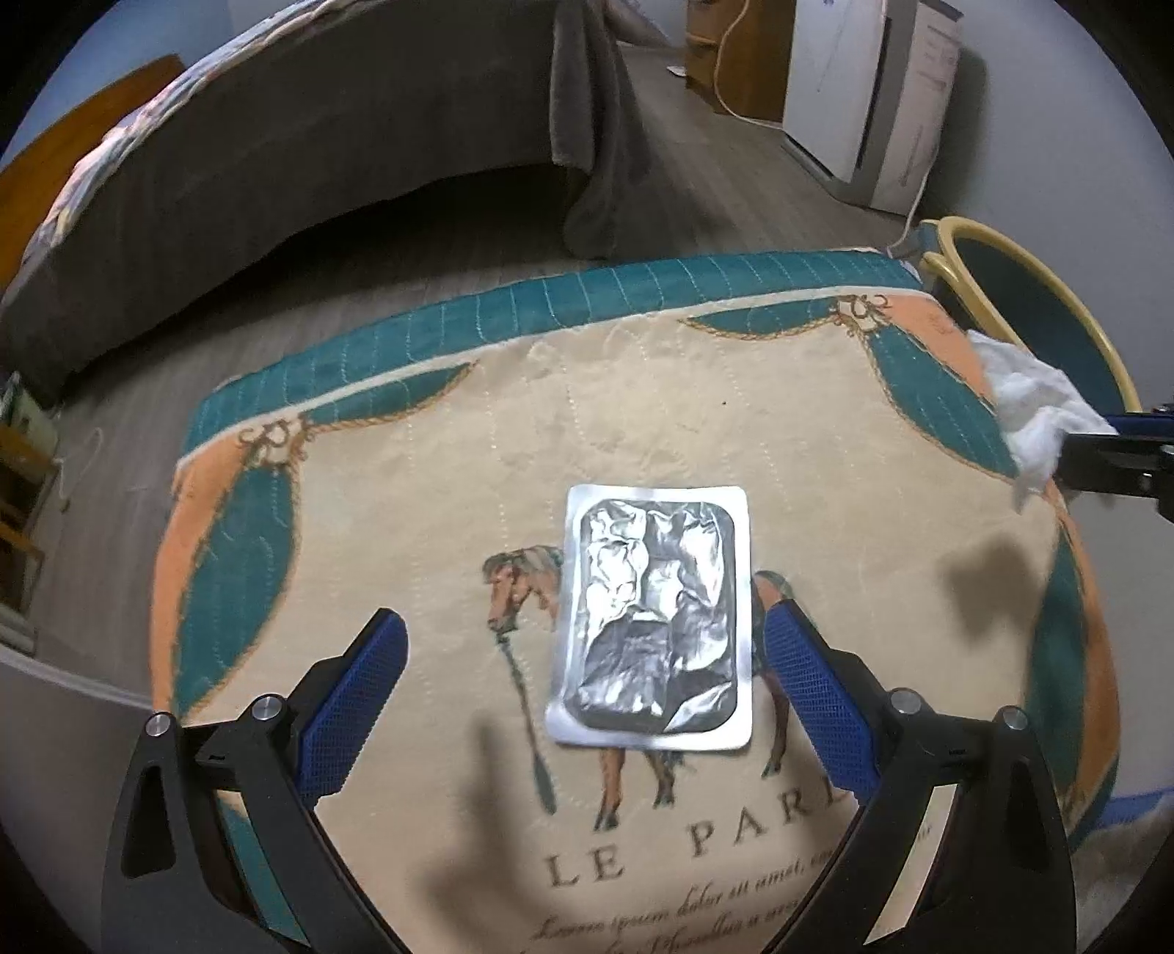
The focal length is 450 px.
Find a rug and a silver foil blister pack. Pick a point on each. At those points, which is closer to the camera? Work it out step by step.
Rug: at (405, 459), depth ≈ 18.8 cm
Silver foil blister pack: at (654, 597), depth ≈ 14.7 cm
Compare the depths: 14.7 < 18.8
Answer: silver foil blister pack
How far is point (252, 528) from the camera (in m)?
0.175
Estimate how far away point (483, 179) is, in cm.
77.7
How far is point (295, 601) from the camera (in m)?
0.161
